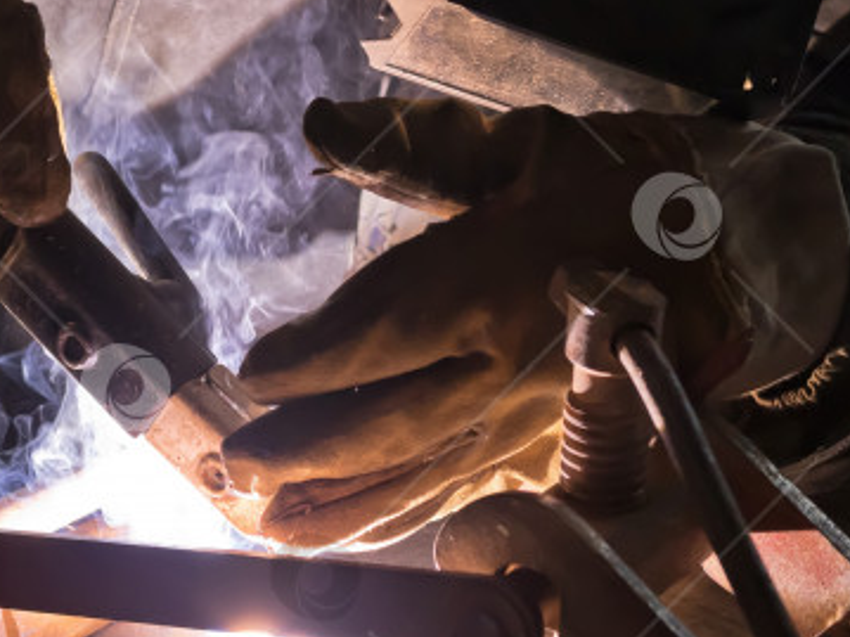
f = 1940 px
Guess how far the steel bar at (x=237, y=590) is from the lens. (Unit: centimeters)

About 63.9cm.

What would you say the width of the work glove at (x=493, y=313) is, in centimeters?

Around 14.4cm, I'd say.

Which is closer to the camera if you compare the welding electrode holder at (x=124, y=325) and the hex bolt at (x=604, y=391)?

It looks like the hex bolt is nearer.

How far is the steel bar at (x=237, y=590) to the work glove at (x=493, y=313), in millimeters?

Somewhere around 143mm.

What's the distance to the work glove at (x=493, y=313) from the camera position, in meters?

0.702m from the camera.

